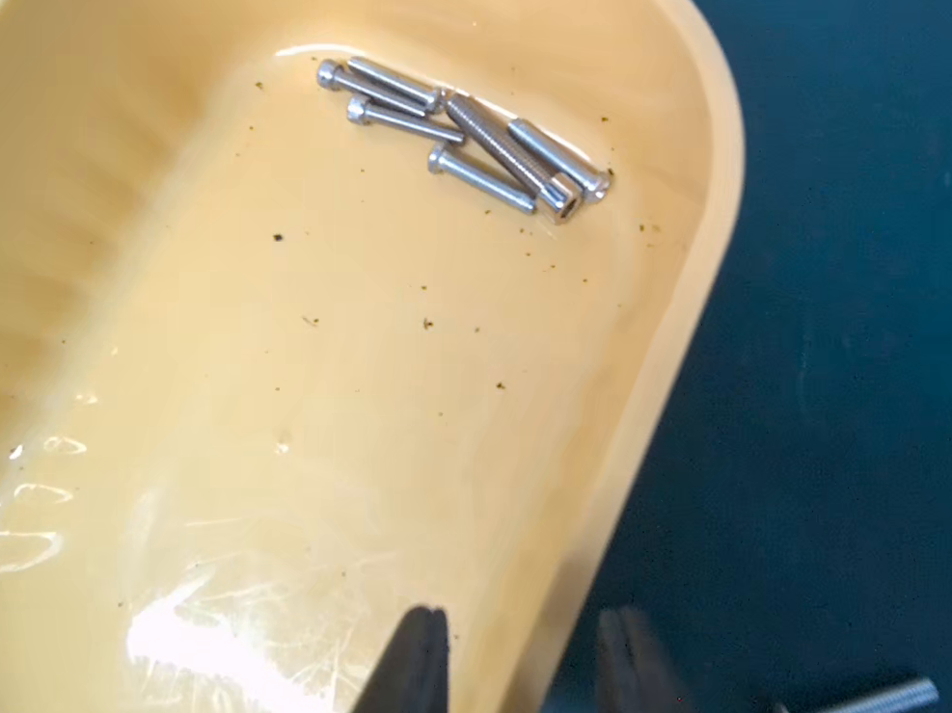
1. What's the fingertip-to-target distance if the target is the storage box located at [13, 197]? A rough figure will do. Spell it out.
fifteen centimetres
